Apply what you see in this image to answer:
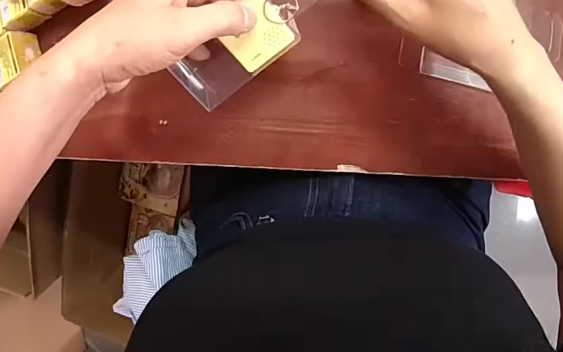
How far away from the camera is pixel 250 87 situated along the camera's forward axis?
361 mm

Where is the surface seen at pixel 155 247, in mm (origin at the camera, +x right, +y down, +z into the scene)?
(-174, 98, 547)

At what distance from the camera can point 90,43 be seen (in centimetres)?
21.4

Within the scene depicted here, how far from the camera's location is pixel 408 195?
1.269 ft

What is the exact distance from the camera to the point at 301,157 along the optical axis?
365 millimetres

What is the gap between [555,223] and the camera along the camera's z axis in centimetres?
28.1

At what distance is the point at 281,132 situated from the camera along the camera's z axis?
36.4 centimetres

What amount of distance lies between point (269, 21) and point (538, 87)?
18.9cm

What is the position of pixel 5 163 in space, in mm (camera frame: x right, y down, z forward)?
(-169, -7, 213)

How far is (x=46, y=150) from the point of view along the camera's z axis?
0.24m

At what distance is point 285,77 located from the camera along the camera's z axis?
35.6 centimetres

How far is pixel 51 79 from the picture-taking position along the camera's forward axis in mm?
210

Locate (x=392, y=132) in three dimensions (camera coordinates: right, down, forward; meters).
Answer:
(0.098, -0.038, 0.355)
